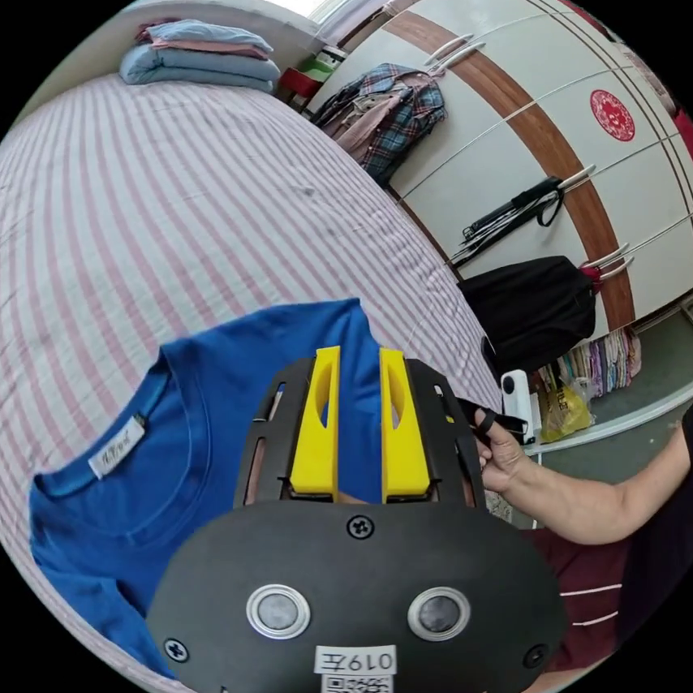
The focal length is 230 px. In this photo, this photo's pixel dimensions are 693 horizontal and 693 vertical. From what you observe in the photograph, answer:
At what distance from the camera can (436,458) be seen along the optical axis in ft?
0.217

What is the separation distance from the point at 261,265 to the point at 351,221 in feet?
0.924

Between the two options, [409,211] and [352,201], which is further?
[409,211]

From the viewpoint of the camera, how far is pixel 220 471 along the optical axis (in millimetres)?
187

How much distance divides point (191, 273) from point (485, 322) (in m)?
1.392

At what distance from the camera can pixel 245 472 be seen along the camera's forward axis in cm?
6.4

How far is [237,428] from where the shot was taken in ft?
0.698

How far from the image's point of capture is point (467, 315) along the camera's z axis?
688mm

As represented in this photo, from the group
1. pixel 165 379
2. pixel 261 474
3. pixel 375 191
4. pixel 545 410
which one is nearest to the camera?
pixel 261 474

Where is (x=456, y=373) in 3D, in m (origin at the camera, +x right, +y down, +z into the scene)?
(0.271, 0.066, 0.520)

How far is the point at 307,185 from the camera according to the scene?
44.1cm

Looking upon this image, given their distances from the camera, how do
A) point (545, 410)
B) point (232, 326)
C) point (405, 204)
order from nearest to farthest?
point (232, 326), point (405, 204), point (545, 410)

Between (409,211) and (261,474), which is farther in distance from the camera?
(409,211)

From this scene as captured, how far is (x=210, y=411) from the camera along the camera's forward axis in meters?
0.202

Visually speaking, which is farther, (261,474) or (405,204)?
(405,204)

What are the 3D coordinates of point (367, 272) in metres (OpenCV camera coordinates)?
(0.042, -0.152, 0.450)

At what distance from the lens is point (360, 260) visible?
45.1 cm

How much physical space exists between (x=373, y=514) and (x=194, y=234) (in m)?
0.356

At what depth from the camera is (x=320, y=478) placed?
0.206ft

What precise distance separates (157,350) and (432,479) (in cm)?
26.4

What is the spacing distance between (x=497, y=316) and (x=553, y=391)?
1071 mm

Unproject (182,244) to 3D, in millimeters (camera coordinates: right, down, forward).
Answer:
(-216, -134, 238)

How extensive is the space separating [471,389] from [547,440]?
5.414ft
